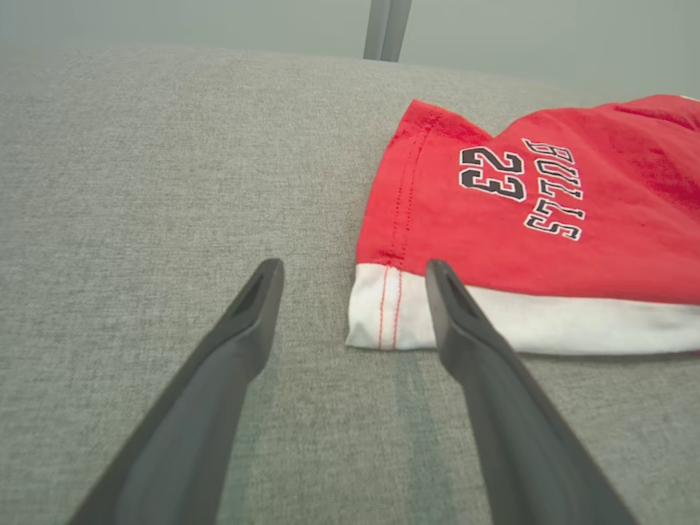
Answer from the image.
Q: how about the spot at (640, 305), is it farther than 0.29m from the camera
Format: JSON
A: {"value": false}
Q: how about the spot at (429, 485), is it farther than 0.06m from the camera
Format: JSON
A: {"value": true}
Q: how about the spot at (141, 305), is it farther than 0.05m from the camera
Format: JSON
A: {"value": true}
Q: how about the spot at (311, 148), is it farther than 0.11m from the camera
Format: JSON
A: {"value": true}
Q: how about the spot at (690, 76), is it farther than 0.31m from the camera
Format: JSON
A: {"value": true}
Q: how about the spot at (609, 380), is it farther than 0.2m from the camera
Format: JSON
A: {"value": false}
